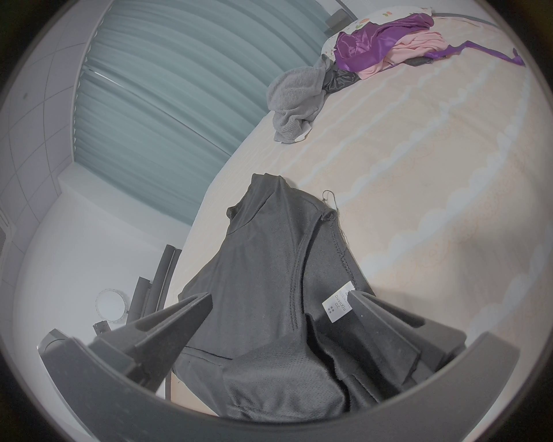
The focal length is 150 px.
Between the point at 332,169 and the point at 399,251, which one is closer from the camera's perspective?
the point at 399,251

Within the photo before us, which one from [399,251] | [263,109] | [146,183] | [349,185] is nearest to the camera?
[399,251]

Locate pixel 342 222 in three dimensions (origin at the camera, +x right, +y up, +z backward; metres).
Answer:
(0.066, -0.002, -0.141)

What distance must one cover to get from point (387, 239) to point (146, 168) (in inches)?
95.23

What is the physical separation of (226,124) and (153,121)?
2.789ft

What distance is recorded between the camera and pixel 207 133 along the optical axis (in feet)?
4.382

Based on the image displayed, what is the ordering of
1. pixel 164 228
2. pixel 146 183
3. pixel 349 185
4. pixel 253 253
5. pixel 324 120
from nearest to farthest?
1. pixel 349 185
2. pixel 253 253
3. pixel 324 120
4. pixel 146 183
5. pixel 164 228

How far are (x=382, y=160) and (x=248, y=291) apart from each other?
0.760ft

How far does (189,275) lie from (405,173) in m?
0.655

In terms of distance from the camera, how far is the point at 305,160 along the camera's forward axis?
245mm

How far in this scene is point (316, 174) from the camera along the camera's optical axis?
0.205 metres

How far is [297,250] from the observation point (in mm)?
158

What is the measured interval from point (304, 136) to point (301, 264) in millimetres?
264

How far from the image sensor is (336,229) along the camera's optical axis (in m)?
0.140

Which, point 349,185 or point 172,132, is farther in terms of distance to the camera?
point 172,132

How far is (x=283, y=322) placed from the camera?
5.19 inches

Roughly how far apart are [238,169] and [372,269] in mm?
663

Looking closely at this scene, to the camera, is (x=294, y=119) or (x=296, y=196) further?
(x=294, y=119)

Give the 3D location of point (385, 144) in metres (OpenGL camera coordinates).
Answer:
(0.124, 0.086, -0.133)

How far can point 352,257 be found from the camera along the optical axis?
4.60 inches

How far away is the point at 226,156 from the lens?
1534 millimetres

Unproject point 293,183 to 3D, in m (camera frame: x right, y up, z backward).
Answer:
(0.028, 0.062, -0.242)

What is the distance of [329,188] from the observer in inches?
6.87
